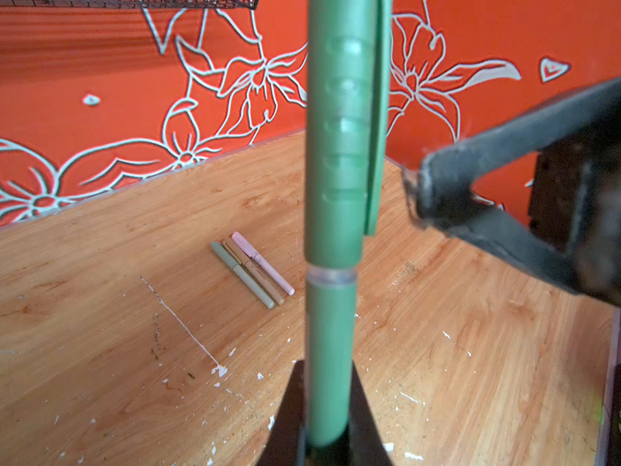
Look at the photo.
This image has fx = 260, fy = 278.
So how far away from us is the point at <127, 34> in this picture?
Somewhere near 39.0 cm.
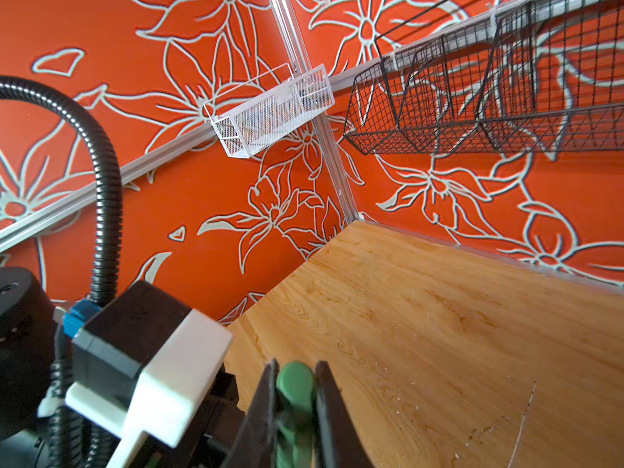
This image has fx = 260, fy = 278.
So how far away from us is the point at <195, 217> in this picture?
Somewhere near 63.3 cm.
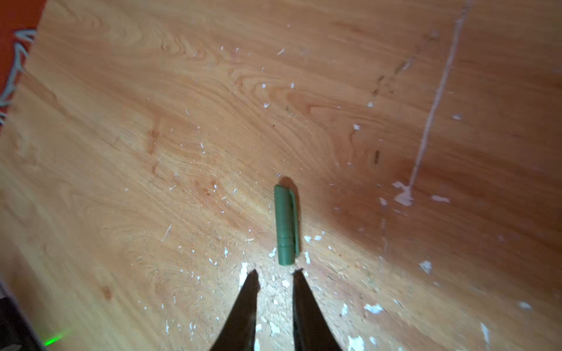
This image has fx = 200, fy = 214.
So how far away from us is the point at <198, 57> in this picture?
Somewhere near 20.9 cm.
